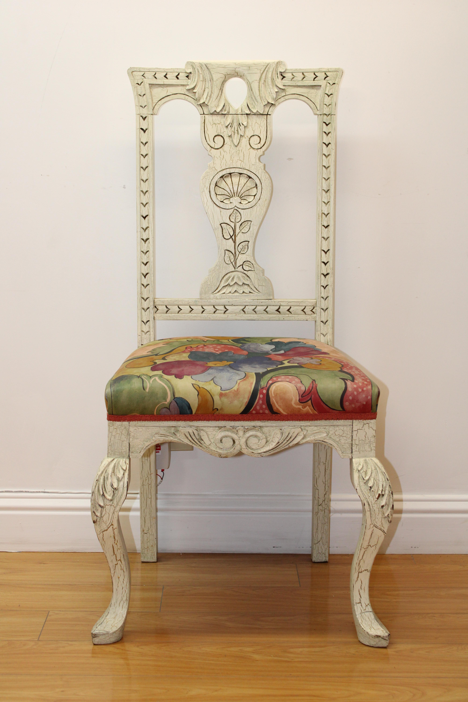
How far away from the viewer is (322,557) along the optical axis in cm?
144

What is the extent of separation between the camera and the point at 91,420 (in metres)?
1.51

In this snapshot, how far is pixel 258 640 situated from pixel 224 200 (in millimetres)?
1002

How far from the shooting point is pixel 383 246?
1.45 meters

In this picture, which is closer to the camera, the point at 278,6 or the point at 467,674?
the point at 467,674

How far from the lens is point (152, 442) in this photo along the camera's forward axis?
100 cm

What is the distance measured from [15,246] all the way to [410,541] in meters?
1.36

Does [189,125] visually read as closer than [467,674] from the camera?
No

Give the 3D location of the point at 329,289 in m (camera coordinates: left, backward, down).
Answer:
(-0.24, -1.34, -0.15)

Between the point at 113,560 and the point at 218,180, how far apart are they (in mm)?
900

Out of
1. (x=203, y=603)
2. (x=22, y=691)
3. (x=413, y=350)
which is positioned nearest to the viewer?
(x=22, y=691)

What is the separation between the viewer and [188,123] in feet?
4.66

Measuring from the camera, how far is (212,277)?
52.7 inches

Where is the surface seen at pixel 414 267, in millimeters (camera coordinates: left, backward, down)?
(-495, -1460, -228)

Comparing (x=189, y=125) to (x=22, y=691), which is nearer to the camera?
(x=22, y=691)

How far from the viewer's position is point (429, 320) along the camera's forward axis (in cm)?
148

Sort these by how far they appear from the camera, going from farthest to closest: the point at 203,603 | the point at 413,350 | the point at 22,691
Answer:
the point at 413,350 > the point at 203,603 > the point at 22,691

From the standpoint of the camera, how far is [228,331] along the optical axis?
148 centimetres

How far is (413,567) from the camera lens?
142 cm

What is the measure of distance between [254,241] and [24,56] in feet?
2.55

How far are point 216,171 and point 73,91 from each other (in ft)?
1.50

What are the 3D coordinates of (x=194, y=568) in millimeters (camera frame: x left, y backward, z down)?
(105, -1402, 573)

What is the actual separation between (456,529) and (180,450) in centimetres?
81
